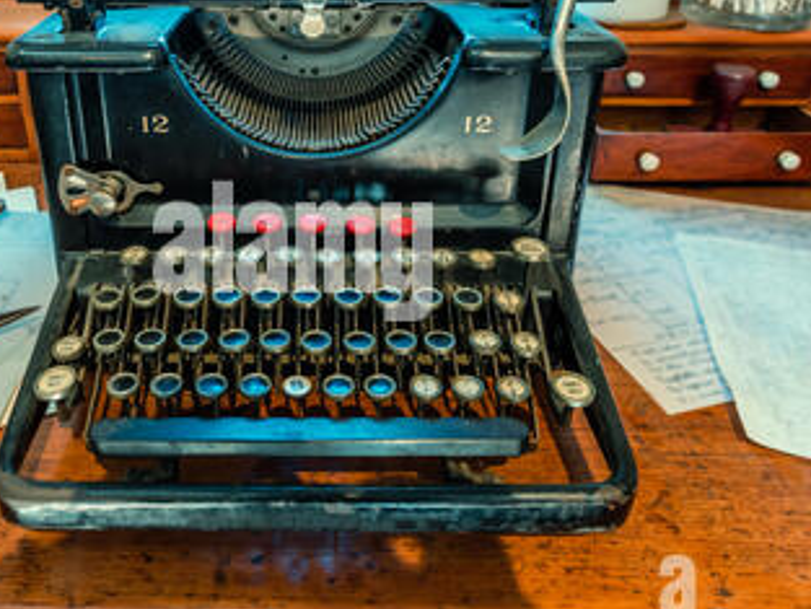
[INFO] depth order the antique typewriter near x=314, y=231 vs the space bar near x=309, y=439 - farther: The antique typewriter.
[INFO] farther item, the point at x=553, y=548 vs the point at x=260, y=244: The point at x=260, y=244.
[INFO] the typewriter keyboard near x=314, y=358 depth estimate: 506 millimeters.
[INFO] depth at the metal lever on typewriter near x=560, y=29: 479 millimeters.
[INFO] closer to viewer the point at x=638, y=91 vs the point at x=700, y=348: The point at x=700, y=348.
